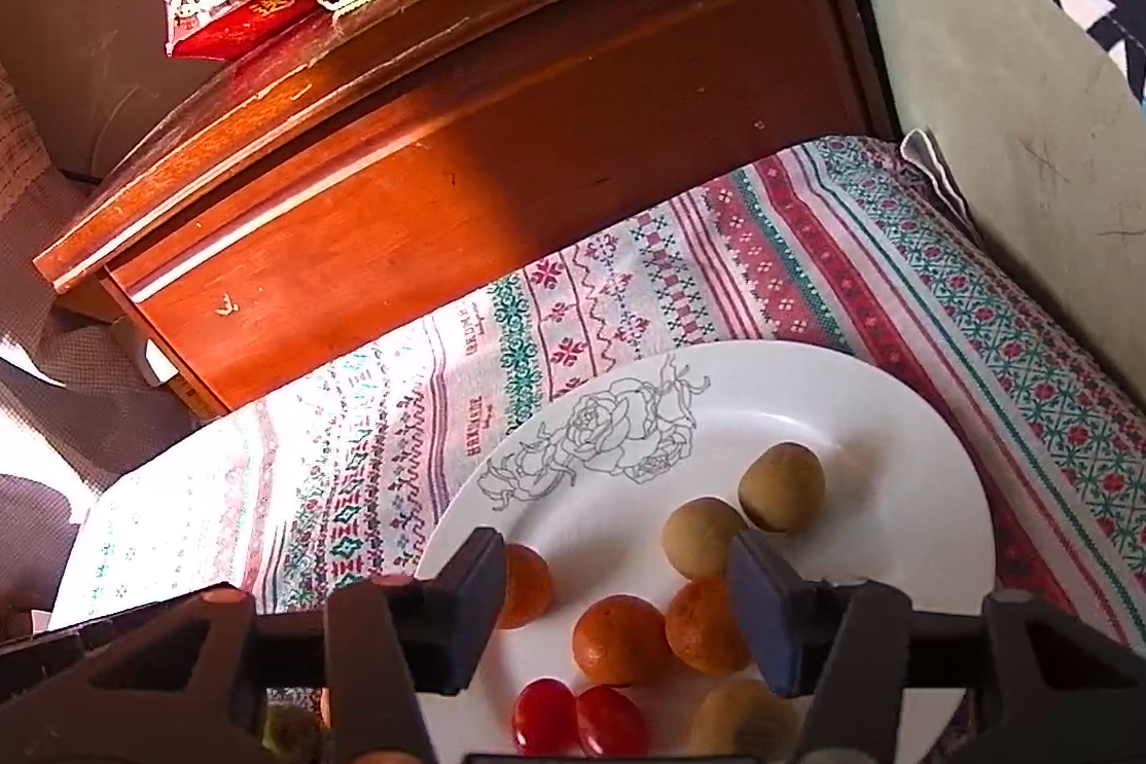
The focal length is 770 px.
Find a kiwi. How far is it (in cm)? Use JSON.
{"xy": [784, 484], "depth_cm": 23.3}
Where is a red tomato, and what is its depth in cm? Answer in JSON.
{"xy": [612, 726], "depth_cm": 20.3}
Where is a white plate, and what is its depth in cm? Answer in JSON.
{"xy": [583, 484], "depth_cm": 29.8}
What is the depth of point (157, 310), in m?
0.410
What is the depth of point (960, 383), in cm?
25.0
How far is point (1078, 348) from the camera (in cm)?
24.3
